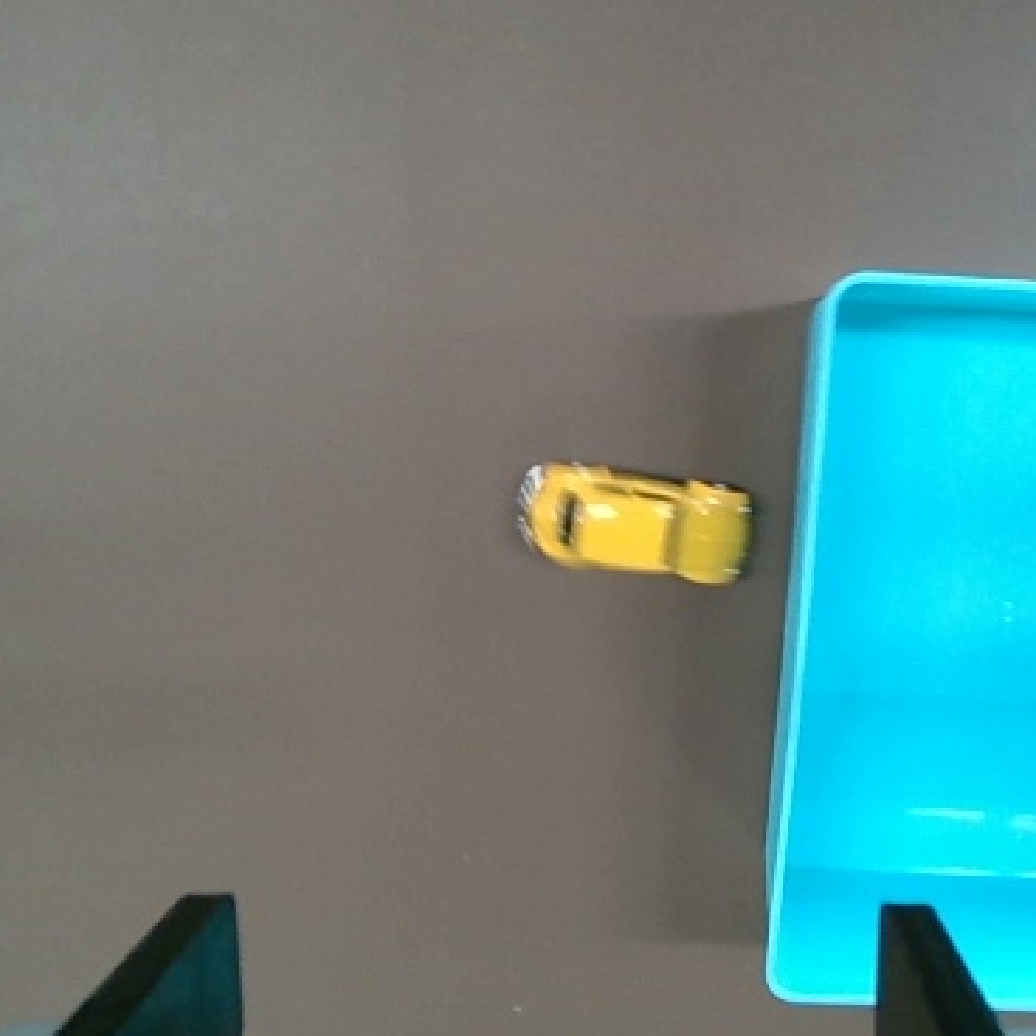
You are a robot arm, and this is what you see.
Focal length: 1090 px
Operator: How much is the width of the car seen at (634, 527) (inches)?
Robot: 1.8 inches.
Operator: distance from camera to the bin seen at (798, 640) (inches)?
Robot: 18.7 inches.
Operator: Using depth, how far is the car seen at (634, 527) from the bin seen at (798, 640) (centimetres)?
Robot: 9.4 centimetres.
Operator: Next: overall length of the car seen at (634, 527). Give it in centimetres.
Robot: 11.1 centimetres.
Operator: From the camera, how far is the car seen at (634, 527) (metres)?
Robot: 0.511 metres.
